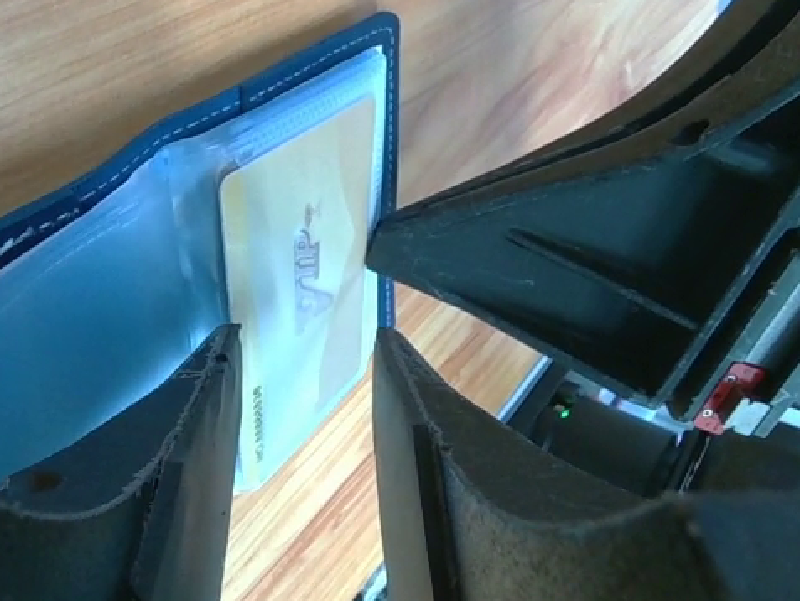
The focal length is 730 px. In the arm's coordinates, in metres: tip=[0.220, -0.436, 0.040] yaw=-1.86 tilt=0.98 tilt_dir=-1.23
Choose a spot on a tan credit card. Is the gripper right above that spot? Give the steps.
Tan credit card: at (297, 197)
Where the gripper would land: (242, 312)
Gap right in the image ≈ 0.016 m
Gap up in the image ≈ 0.023 m
Image right, in the arm's axes = (cos(yaw), sin(yaw)) = (cos(-1.86), sin(-1.86)) = (-0.285, -0.958)
Image up, in the arm's axes = (-sin(yaw), cos(yaw)) = (0.958, -0.285)
Move = gap right × image right + gap up × image up = 0.016 × (-0.285, -0.958) + 0.023 × (0.958, -0.285) = (0.017, -0.022) m
Goal = tip + move = (0.220, -0.436) + (0.017, -0.022) = (0.237, -0.458) m
Distance to move = √(0.017² + (-0.022)²) = 0.028 m
Lined up (within 0.02 m)? 0.028 ≥ 0.02, so no
